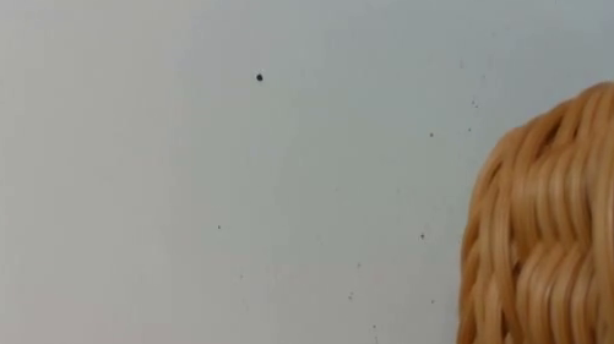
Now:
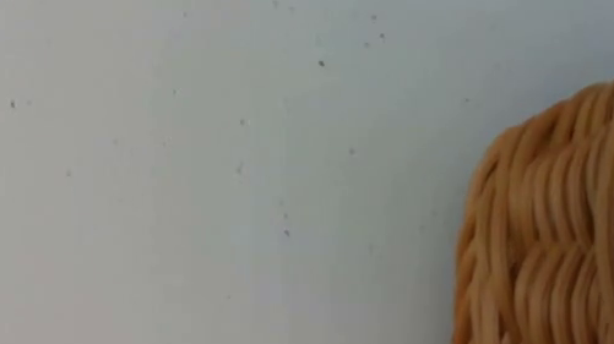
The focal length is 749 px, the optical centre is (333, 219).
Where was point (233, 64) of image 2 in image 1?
[371, 227]
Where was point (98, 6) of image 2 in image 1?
[292, 175]
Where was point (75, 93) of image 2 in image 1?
[265, 229]
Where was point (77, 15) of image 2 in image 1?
[278, 179]
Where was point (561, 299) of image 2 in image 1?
moved
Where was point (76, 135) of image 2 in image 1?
[260, 256]
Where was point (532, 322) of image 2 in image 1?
moved
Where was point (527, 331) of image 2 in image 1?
moved
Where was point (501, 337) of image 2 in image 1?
moved
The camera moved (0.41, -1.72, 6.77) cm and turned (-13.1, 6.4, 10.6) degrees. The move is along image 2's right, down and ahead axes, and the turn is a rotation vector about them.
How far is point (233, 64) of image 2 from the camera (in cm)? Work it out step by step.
In image 1: (371, 227)
Lens distortion: small
Without the rotation = (371, 227) rotated by (13.1, -6.4, -10.6) degrees = (272, 54)
Disparity in x = 272 - 233 = 39 px
Pixels from centre = 272 - 333 = -61 px
Depth = (focal length * move right - pixels from centre * move ahead) / disparity = (749 * 0.41 - (-61) * 6.77) / 39 = (307.09 - (-412.97)) / 39 = 720.06 / 39 = 18.5 cm
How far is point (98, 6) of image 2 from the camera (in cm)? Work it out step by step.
In image 1: (292, 175)
Lens distortion: small
Without the rotation = (292, 175) rotated by (13.1, -6.4, -10.6) degrees = (180, 14)
Disparity in x = 180 - 98 = 82 px
Pixels from centre = 180 - 333 = -153 px
Depth = (focal length * move right - pixels from centre * move ahead) / disparity = (749 * 0.41 - (-153) * 6.77) / 82 = (307.09 - (-1035.81)) / 82 = 1342.9 / 82 = 16.4 cm
